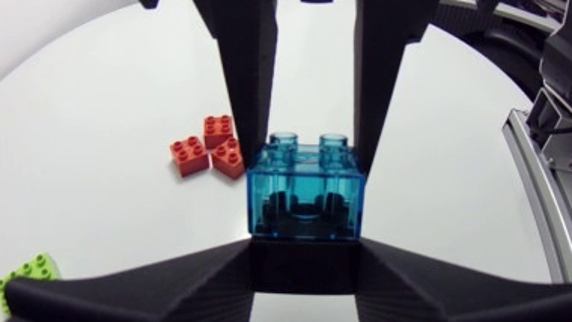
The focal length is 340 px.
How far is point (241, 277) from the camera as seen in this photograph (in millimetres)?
85

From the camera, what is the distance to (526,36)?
1.073 m

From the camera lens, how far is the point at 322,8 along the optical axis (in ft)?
2.391

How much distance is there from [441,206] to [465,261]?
0.065m

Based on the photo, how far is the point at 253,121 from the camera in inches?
4.06

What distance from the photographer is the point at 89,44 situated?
567 millimetres

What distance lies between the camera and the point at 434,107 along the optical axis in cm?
44.8

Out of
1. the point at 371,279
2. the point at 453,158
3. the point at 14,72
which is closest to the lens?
the point at 371,279

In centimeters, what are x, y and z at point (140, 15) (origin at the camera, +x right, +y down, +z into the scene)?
(-33.1, -32.4, 67.4)

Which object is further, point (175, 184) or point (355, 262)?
point (175, 184)

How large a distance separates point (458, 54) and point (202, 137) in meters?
0.525

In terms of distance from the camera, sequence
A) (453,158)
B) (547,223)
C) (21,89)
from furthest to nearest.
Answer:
(21,89) > (453,158) > (547,223)

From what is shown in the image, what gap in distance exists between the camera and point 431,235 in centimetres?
29.1

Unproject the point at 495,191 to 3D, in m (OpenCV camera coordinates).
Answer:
(0.235, 0.036, 0.331)

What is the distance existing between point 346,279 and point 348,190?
0.026 m

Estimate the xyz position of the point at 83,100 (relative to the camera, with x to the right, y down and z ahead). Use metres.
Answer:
(-0.292, -0.086, 0.426)

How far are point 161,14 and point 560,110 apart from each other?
74.9 centimetres

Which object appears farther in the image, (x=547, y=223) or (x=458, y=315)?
(x=547, y=223)

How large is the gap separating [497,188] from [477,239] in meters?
0.088

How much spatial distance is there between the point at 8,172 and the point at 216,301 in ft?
1.357

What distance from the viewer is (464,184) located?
339mm

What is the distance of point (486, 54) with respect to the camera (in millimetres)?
949
